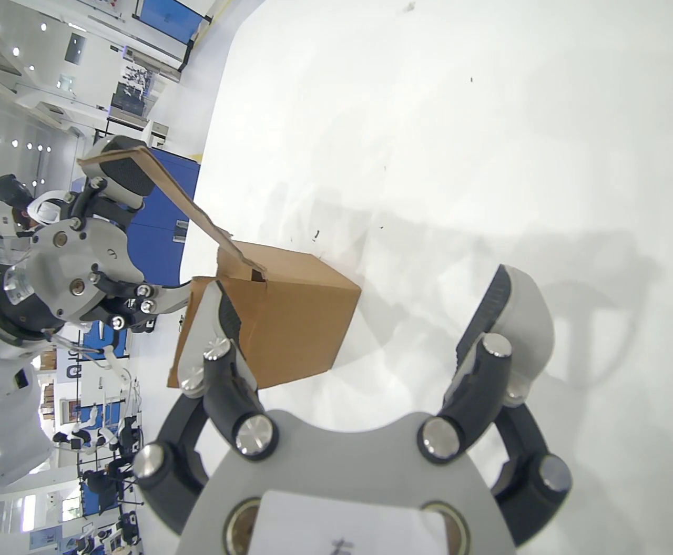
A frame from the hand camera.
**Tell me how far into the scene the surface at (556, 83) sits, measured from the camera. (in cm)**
12.9

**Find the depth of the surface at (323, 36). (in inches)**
11.3

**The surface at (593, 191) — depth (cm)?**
11.5

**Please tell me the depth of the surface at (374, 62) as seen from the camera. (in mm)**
224

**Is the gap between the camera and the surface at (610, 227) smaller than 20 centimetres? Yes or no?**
yes

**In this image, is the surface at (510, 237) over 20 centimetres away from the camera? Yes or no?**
no

